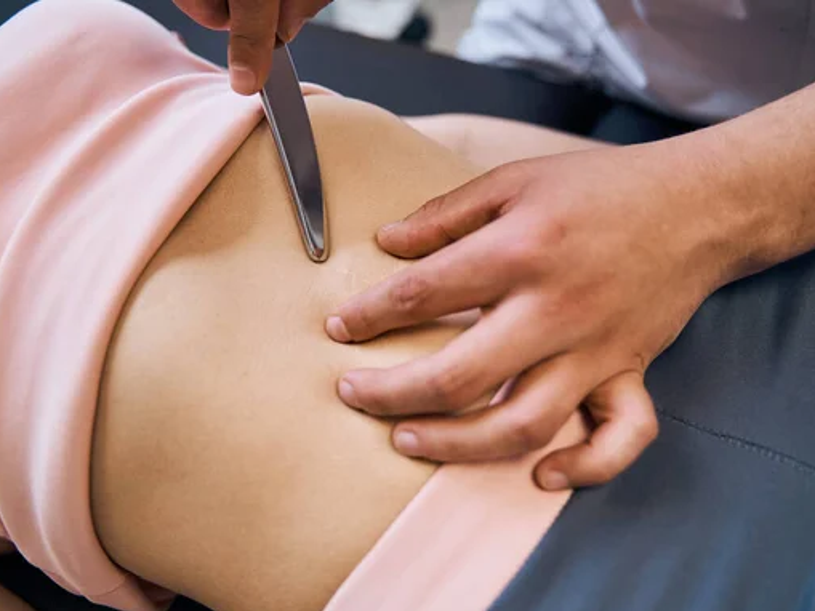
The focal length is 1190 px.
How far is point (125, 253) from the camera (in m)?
0.498
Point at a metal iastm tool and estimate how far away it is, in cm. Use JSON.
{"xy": [297, 152], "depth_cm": 52.1}
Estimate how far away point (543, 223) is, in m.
0.510
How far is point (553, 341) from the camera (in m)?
0.505
